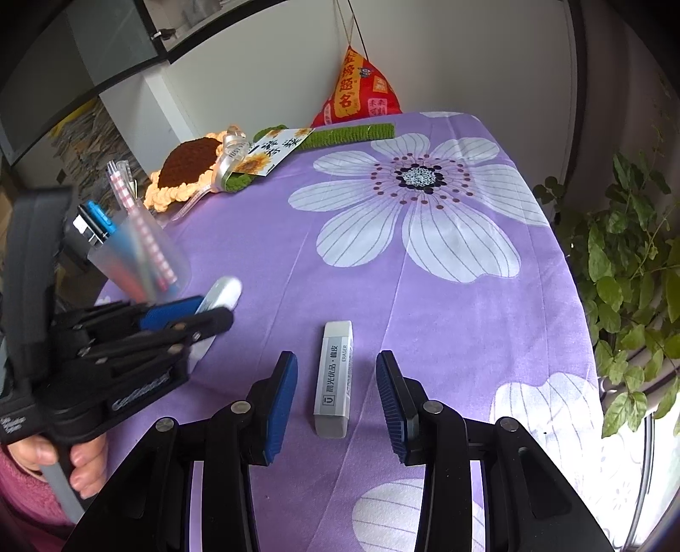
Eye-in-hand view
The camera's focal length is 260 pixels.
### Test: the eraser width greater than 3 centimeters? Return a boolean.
false

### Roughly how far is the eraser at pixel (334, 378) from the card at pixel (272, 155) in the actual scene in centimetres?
Straight line: 28.7 centimeters.

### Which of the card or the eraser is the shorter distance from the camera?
The eraser.

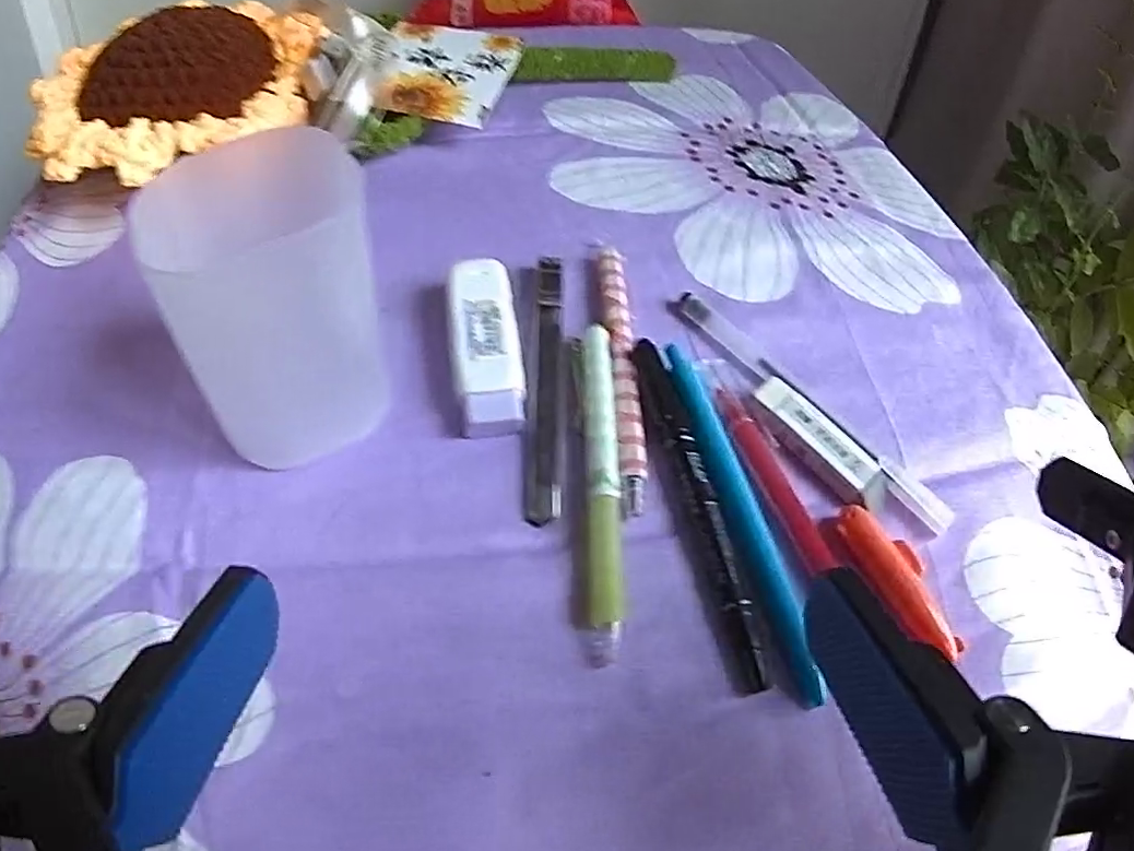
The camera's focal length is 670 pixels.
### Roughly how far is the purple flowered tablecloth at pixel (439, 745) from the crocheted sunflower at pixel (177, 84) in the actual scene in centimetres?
Straight line: 34.3 centimeters.

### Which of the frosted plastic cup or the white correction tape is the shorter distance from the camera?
The frosted plastic cup.

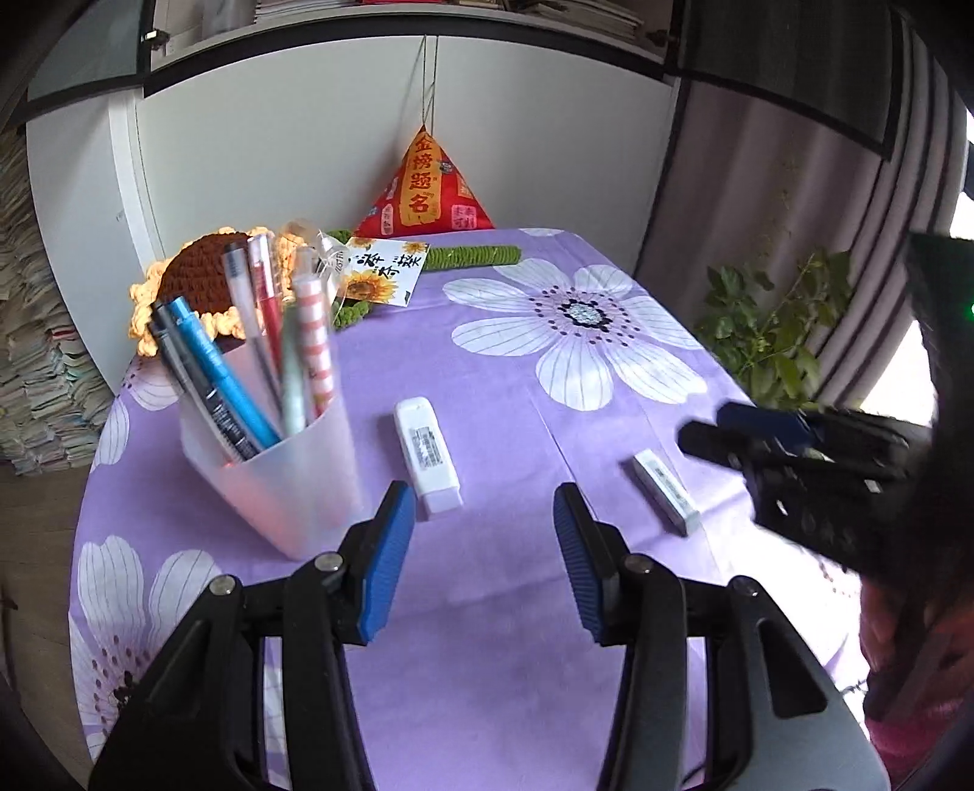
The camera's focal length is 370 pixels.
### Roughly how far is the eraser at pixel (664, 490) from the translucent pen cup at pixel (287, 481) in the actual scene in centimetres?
Straight line: 20.3 centimeters.

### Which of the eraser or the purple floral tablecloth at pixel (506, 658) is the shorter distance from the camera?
The purple floral tablecloth.

